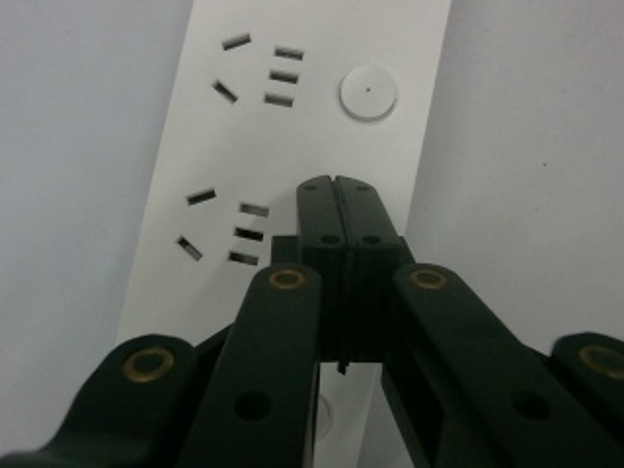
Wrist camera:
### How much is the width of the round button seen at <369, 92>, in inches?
0.6

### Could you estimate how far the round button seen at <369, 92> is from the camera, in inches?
4.4

